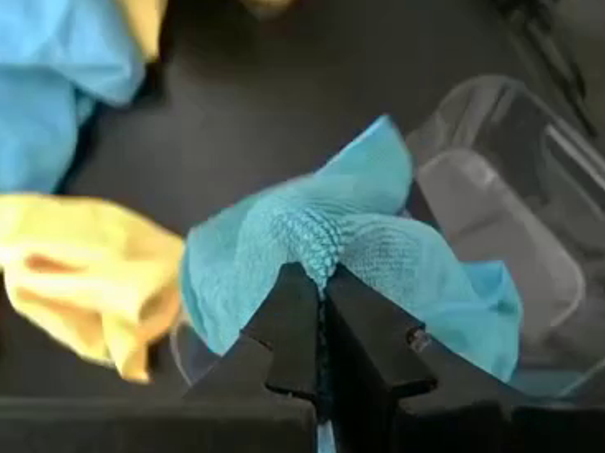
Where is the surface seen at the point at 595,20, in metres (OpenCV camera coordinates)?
(0.642, -0.453, 1.194)

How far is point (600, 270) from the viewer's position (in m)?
0.388

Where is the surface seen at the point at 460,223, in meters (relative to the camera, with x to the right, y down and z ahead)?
(0.115, -0.003, 0.402)

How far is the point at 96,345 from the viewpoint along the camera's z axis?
37.7 cm

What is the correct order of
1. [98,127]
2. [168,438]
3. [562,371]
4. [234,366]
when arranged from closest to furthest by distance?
1. [168,438]
2. [234,366]
3. [562,371]
4. [98,127]

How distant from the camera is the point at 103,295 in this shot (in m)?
0.337

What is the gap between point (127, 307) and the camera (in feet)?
1.112

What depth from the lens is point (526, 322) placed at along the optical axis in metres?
0.386

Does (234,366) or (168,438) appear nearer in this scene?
(168,438)

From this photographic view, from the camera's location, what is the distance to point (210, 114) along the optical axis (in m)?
0.434

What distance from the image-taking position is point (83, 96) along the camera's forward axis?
42.8cm

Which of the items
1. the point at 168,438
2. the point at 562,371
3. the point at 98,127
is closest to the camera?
the point at 168,438

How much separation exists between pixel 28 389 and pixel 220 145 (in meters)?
0.250

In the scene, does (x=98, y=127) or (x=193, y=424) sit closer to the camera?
(x=193, y=424)

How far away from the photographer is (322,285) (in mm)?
95

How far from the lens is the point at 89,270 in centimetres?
34.4

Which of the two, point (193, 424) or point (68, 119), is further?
point (68, 119)

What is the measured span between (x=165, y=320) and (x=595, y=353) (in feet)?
0.981

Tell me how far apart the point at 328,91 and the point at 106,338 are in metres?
0.253

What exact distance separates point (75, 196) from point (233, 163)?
5.44 inches

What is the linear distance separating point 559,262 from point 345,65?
0.218m

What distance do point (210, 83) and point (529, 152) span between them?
256 millimetres

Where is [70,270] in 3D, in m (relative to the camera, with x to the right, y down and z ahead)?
(-0.155, 0.030, 0.345)
